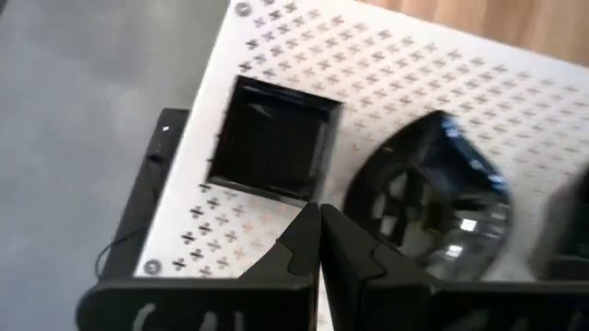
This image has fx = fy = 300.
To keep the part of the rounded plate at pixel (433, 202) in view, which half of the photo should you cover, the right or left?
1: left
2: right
1
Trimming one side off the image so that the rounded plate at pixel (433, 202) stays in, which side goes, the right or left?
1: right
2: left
2
